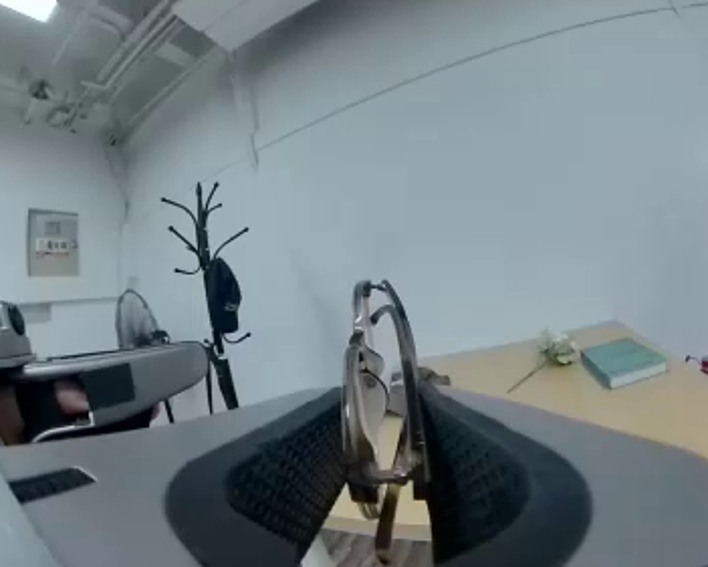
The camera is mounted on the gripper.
The z-distance from the camera to pixel (222, 358) is 135.5 centimeters.
Seen from the camera, pixel (662, 180) lies at a depth of 96.7 centimeters.
Of pixel (142, 67) and pixel (567, 386), the one farther from the camera is pixel (142, 67).
In this image, the depth of pixel (567, 3) is roughly 101.3 centimeters.
